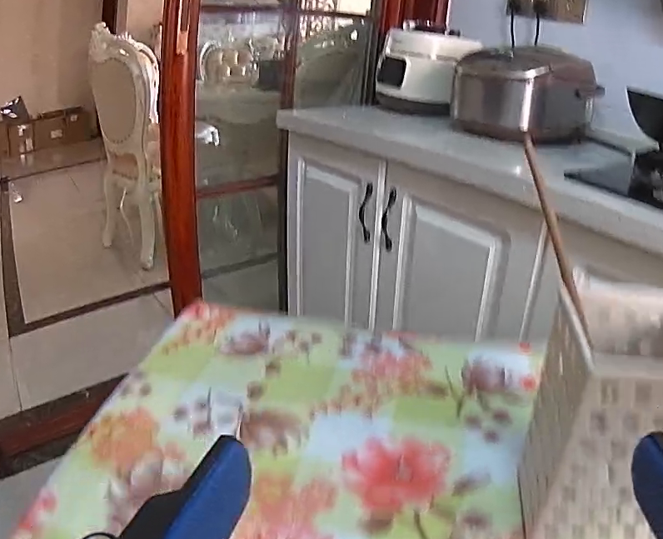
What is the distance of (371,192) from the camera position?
3.496ft

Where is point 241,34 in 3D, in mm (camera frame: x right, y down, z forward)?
(-268, -633, 1290)

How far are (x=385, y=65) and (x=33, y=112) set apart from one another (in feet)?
16.452

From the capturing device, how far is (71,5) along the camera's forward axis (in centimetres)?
455.6

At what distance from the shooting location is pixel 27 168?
4.173 meters

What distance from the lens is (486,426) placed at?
37.0 cm

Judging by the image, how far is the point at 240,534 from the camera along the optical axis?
283 mm

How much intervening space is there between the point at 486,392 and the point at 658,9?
1.117m

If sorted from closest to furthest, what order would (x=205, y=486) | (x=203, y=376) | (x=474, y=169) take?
1. (x=205, y=486)
2. (x=203, y=376)
3. (x=474, y=169)

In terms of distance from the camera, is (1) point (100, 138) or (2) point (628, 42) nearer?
(2) point (628, 42)

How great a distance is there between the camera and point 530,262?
0.783 metres

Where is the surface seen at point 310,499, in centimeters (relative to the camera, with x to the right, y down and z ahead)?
(-1.9, 14.7, 31.0)

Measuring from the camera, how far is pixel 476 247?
2.855 feet

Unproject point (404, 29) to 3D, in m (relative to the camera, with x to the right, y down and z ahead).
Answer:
(0.167, -0.639, 1.256)

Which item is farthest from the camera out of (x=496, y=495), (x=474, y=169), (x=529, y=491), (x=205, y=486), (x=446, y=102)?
(x=446, y=102)

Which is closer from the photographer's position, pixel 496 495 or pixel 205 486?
pixel 205 486

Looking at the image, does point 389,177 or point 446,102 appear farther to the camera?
point 446,102

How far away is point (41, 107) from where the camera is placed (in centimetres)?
479.4

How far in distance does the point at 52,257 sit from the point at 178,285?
150.0 centimetres

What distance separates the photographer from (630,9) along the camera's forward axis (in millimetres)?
1005

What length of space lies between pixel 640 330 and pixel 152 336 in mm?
1785

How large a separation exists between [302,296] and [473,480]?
3.648 ft

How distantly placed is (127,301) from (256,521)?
1.935 m
